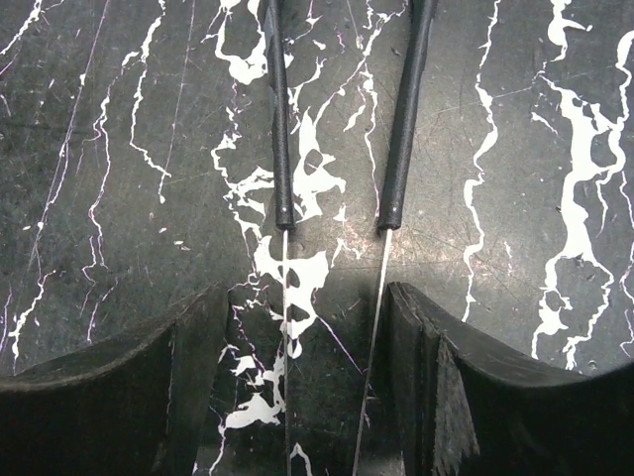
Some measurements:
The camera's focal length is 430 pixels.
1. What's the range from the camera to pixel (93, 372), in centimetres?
7.2 cm
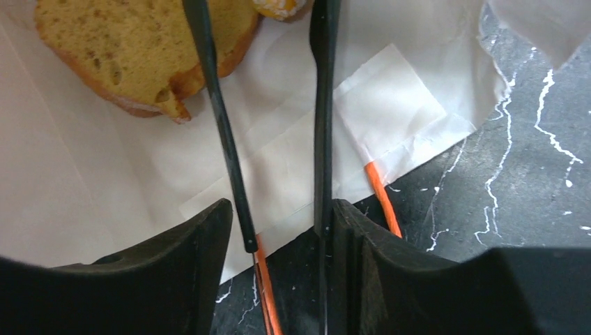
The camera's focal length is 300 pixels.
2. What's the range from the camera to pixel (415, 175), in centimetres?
14.1 cm
